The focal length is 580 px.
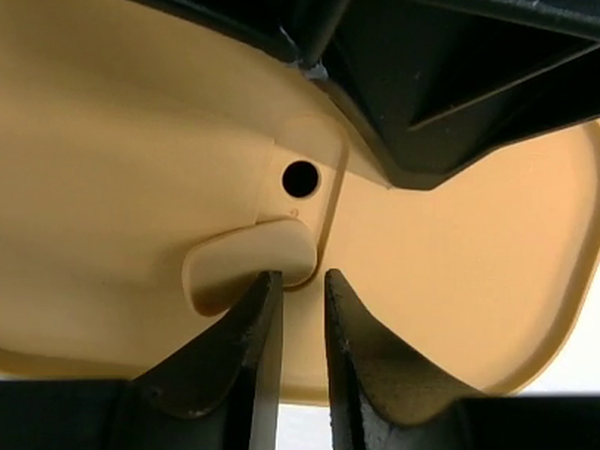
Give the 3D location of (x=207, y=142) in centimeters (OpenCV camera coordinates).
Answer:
(-2.2, -2.0, 13.6)

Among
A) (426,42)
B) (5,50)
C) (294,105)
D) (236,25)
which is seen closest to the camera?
(236,25)

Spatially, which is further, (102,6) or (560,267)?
(560,267)

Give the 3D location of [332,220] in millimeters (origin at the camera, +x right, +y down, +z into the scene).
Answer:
(8, -1, 150)

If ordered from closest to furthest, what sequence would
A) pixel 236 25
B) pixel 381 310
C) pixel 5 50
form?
pixel 236 25, pixel 5 50, pixel 381 310

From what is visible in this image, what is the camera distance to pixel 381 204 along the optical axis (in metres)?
0.152

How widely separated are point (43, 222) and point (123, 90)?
0.115 feet

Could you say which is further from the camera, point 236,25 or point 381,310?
point 381,310

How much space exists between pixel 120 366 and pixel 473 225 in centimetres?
10.1

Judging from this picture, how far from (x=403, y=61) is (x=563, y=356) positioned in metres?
0.191

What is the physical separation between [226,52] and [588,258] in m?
0.121

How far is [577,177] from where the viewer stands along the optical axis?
16.5 cm

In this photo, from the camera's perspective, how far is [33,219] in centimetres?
12.9

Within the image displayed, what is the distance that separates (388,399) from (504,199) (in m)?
0.106

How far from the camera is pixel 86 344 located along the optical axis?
5.51 inches

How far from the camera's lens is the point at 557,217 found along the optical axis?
16.7 centimetres

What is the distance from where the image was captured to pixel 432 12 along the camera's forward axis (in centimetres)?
8.8

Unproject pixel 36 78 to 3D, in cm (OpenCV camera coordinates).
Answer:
(-5.7, -3.1, 12.2)

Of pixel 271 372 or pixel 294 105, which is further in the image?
pixel 294 105

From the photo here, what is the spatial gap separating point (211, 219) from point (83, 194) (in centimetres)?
3.0

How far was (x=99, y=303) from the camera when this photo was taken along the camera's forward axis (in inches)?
5.45

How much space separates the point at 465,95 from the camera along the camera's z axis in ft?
0.342

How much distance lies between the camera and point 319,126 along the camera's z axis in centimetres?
14.3
